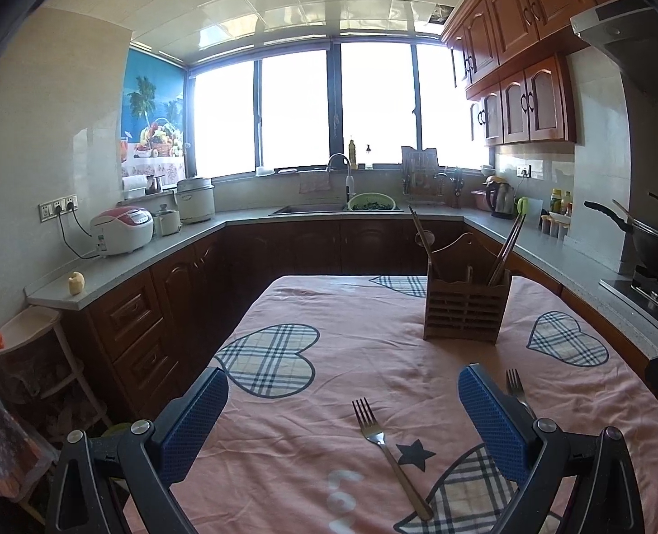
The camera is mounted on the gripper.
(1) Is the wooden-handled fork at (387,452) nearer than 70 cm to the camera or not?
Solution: Yep
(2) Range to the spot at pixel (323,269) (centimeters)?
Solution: Roughly 153.2 cm.
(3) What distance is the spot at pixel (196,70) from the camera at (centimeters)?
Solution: Depth: 179.6 cm.
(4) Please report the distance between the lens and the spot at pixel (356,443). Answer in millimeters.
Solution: 279 mm.
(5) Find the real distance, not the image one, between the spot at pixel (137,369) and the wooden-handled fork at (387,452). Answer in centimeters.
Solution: Around 91.3 cm.
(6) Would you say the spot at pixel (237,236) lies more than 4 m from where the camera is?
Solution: Nope
